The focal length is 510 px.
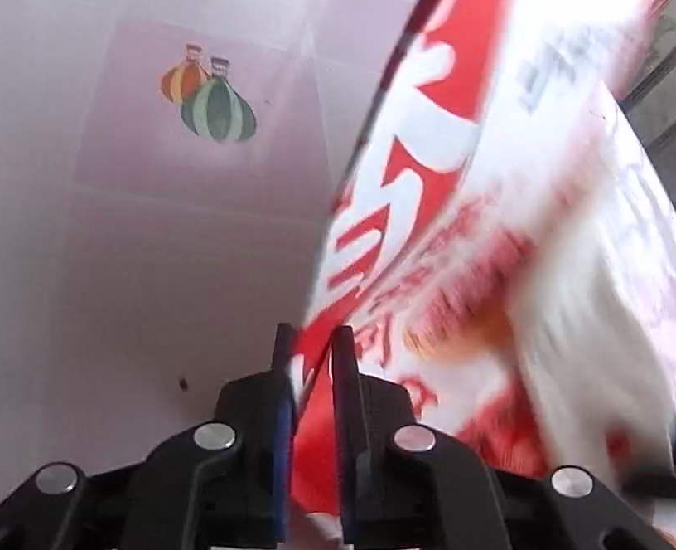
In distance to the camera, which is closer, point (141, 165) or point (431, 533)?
point (431, 533)

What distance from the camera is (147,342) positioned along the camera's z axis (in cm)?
13.6

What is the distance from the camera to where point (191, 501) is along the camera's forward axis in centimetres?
6.5

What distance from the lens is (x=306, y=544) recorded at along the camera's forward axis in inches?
5.09

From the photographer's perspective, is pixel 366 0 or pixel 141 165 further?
pixel 366 0

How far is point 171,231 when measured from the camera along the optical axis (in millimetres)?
156

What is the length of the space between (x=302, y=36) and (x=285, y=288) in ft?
0.467

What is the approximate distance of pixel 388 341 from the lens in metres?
0.162

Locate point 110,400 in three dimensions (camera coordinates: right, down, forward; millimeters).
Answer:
(-60, 35, 124)

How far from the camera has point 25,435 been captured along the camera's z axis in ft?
0.355

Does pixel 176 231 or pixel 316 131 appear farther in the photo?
pixel 316 131

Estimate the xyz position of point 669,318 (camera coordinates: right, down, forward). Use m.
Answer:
(0.201, 0.031, 0.262)

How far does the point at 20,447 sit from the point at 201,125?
0.129 meters

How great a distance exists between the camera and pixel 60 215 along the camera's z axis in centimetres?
13.9

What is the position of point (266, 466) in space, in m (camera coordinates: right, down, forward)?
(-0.011, 0.030, 0.075)

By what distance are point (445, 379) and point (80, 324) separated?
115 millimetres

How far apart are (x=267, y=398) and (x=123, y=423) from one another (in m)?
0.058

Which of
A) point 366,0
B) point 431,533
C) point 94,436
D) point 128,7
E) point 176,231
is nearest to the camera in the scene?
point 431,533

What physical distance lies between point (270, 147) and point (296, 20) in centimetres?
9.7

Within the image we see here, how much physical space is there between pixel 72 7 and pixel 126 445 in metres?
0.180

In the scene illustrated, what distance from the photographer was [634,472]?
0.535ft

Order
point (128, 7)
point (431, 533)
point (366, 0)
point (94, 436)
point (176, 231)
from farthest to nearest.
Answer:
point (366, 0) → point (128, 7) → point (176, 231) → point (94, 436) → point (431, 533)

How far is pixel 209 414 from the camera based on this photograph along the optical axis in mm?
135
